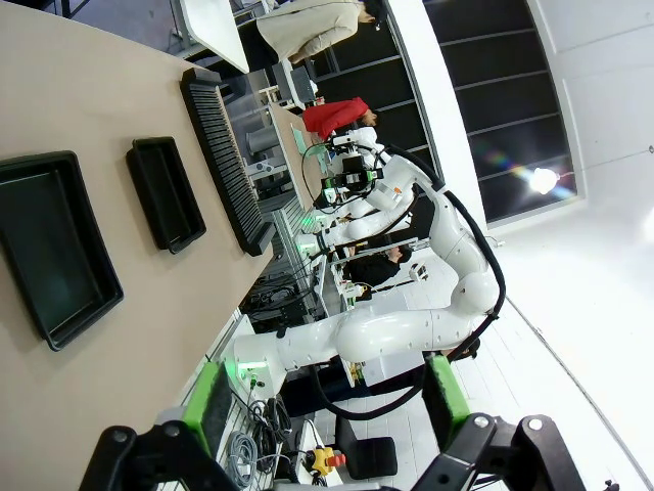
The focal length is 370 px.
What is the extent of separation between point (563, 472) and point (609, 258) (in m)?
4.487

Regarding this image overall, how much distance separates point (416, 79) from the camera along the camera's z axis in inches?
179.08

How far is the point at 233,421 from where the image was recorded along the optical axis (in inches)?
33.40

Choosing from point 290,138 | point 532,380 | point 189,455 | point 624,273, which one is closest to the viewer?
point 189,455

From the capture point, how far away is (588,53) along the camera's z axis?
11.147ft

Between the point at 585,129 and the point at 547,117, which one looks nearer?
the point at 585,129

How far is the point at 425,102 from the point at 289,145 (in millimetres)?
3243

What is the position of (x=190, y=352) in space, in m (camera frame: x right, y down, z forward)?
(-0.221, 0.164, 0.553)

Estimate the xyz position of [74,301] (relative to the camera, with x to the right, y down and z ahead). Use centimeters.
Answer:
(-28.2, 5.6, 34.1)

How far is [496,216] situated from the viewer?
506.6cm

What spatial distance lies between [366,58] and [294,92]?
226.5 cm

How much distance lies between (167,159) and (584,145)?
5.427m

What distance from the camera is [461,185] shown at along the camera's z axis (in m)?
4.936

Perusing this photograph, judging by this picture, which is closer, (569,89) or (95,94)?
(95,94)

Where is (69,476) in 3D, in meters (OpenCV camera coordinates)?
(-0.253, 0.221, 0.247)

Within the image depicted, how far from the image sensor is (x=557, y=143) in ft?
15.081

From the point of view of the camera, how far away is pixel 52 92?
35.0 cm

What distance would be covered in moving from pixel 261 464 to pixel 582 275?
3.827 meters

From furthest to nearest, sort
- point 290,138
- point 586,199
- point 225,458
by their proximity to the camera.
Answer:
point 586,199 > point 290,138 > point 225,458

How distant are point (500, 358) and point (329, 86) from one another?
4.070 meters

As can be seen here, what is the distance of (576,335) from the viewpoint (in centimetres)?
272.2

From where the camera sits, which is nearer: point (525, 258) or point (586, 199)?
point (525, 258)

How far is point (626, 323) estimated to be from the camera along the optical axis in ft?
8.094
